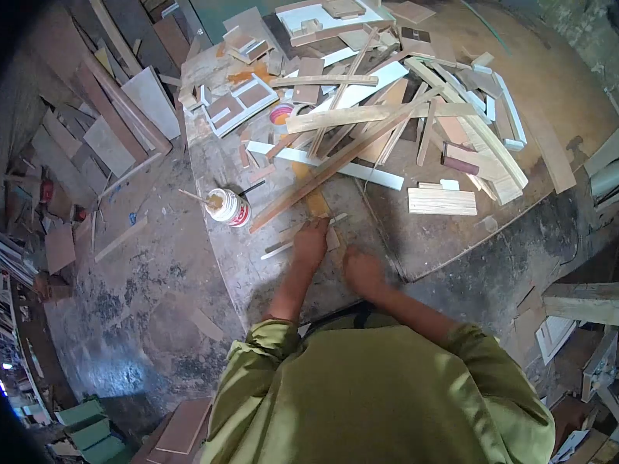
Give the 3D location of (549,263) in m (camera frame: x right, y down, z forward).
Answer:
(1.987, 0.271, 1.191)

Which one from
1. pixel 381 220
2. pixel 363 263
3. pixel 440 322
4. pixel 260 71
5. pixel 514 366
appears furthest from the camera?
pixel 260 71

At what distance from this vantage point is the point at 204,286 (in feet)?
5.27

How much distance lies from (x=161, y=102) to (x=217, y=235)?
1.74 metres

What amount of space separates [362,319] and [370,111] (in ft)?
1.61

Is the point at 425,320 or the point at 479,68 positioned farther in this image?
the point at 479,68

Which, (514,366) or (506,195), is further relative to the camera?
(506,195)

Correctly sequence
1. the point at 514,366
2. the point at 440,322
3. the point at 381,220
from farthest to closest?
1. the point at 381,220
2. the point at 440,322
3. the point at 514,366

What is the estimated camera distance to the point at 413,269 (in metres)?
0.51

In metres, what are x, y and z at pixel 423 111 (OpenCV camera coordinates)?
(0.294, -0.321, 0.515)

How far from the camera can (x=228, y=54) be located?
2.565 ft

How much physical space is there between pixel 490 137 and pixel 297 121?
0.55 metres

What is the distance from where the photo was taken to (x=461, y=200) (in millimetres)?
506

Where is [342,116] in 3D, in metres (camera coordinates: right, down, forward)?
(0.076, -0.283, 0.529)

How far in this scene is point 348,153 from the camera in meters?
0.55

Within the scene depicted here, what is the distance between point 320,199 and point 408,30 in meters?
0.72

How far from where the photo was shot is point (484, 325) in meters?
1.23

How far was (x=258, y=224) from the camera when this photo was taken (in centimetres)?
62.8

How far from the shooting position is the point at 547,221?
125.7 centimetres

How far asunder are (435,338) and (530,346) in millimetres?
1923

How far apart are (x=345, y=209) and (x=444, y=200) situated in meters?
0.26

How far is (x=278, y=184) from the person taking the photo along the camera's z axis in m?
0.64
